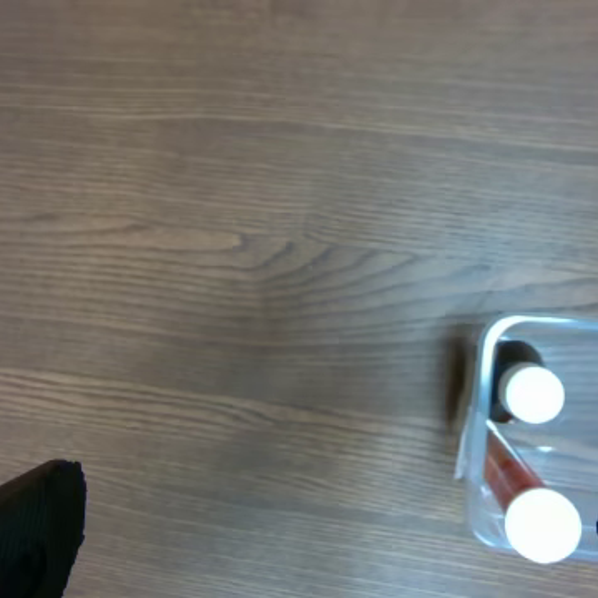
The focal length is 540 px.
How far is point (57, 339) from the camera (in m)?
0.411
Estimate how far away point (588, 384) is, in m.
0.393
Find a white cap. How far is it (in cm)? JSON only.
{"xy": [544, 524], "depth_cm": 25.5}
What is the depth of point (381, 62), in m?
0.408
